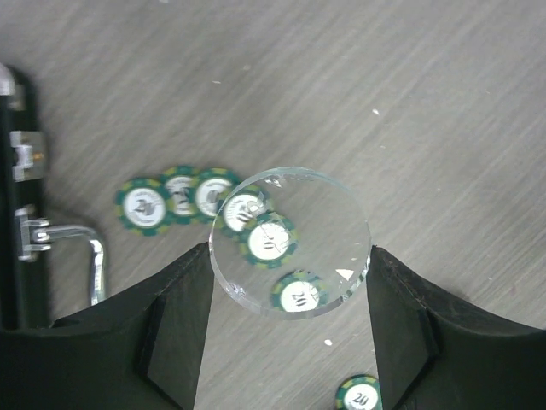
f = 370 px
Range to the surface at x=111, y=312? It's roughly 0.080 meters from the lens.
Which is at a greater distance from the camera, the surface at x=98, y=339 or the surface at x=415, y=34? Farther: the surface at x=415, y=34
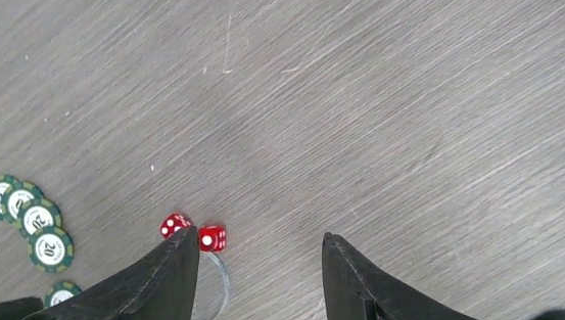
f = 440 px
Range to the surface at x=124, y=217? It's roughly 0.351 meters from the lens.
